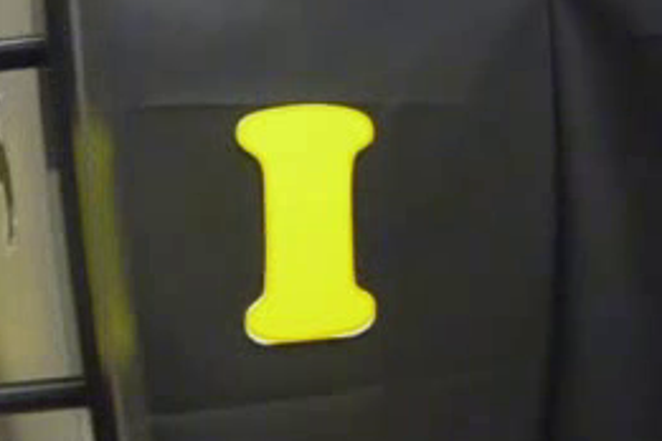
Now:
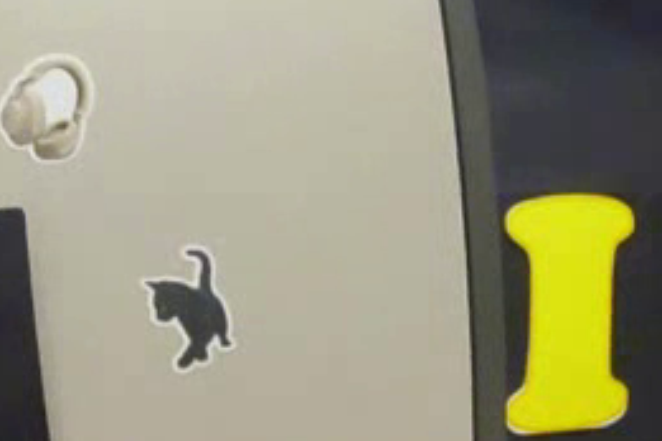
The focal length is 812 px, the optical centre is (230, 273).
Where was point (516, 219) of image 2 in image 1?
[246, 130]
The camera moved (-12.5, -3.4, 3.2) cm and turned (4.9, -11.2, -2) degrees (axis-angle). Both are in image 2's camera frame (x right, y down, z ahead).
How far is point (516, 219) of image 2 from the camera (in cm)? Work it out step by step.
In image 1: (246, 130)
Lens distortion: too large to triangulate
Depth ≈ 92.4 cm
